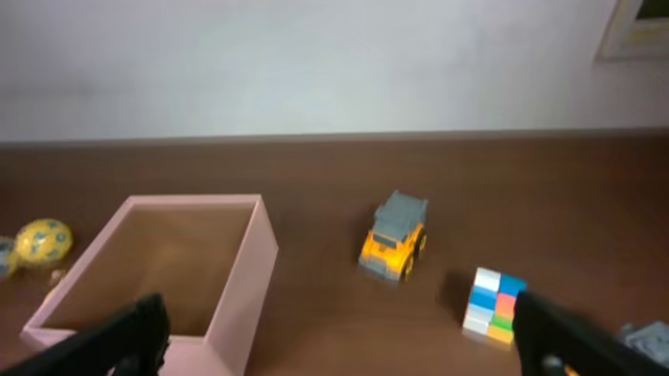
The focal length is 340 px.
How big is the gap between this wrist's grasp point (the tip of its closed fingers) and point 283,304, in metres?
0.348

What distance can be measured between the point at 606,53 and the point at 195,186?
2.418 feet

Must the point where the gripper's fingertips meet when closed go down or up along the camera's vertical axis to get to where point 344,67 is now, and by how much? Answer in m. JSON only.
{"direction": "up", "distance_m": 0.255}

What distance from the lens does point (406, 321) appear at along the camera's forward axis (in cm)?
38.7

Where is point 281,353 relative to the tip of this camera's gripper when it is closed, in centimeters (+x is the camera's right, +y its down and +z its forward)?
(-5.5, 15.0, 27.8)

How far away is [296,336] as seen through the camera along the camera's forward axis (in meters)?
0.386

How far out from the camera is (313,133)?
0.723 metres

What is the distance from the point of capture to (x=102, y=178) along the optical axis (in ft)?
2.221

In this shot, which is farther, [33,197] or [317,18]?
[33,197]

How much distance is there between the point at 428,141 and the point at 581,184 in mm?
258

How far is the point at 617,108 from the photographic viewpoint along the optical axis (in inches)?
23.80

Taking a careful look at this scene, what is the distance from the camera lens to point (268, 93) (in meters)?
0.674

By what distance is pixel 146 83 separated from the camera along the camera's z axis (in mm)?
688

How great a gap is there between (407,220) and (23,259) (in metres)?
0.543

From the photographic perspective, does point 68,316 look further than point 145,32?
No

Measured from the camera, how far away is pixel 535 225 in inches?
18.67

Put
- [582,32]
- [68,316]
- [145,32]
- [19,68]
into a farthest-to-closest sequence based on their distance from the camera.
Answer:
[19,68] > [145,32] > [582,32] > [68,316]

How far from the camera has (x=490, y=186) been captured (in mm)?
544

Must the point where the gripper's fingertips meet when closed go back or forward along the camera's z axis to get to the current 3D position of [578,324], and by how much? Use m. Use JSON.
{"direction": "back", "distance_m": 0.022}

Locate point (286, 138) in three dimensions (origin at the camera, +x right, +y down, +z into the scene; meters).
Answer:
(-0.094, -0.102, 0.718)

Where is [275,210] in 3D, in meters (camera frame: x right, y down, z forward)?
(-0.091, 0.038, 0.552)

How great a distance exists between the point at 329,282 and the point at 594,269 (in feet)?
1.070

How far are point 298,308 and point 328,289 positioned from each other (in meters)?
0.044

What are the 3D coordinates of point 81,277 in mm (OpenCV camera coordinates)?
(-276, 100, 370)

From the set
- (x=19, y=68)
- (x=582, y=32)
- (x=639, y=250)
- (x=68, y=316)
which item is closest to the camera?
(x=68, y=316)

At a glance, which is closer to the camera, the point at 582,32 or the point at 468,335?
the point at 468,335

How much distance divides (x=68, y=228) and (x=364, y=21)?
1.902 feet
